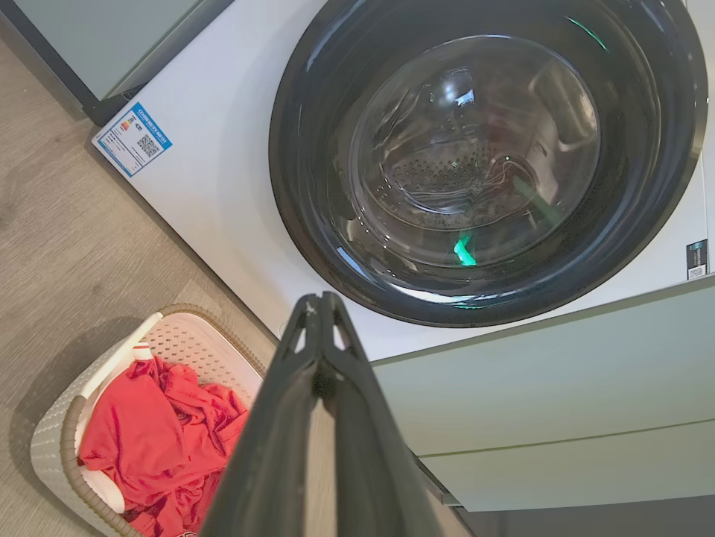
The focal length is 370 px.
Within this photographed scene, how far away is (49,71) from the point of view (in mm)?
512

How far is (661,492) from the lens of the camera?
0.988m

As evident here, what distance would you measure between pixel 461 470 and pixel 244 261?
89.1 centimetres

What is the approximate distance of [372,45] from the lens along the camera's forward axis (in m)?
0.375

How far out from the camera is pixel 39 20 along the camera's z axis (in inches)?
16.38

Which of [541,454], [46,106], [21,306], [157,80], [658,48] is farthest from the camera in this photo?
[541,454]

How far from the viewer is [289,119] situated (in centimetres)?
41.9

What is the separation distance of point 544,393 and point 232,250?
67.7 centimetres

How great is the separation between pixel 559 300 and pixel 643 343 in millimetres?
241

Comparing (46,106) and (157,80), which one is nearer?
(157,80)

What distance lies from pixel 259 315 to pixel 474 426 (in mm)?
578

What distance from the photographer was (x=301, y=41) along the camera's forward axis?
37.0 cm

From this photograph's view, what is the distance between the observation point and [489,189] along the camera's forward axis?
50.4cm

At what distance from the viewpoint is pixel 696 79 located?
1.170ft

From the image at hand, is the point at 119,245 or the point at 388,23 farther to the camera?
the point at 119,245

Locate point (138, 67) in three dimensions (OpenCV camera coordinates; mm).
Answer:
(-286, -262, 441)

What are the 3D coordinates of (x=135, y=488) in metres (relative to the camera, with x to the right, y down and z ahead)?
(-0.253, 0.251, 0.396)

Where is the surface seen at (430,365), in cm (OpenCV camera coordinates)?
(14.4, 19.6, 75.5)

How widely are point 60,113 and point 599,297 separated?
2.871 ft

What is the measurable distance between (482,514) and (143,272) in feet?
4.578

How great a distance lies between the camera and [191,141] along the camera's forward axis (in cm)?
48.7

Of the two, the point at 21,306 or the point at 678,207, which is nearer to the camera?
the point at 21,306

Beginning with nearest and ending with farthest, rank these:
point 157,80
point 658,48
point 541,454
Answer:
point 658,48 < point 157,80 < point 541,454
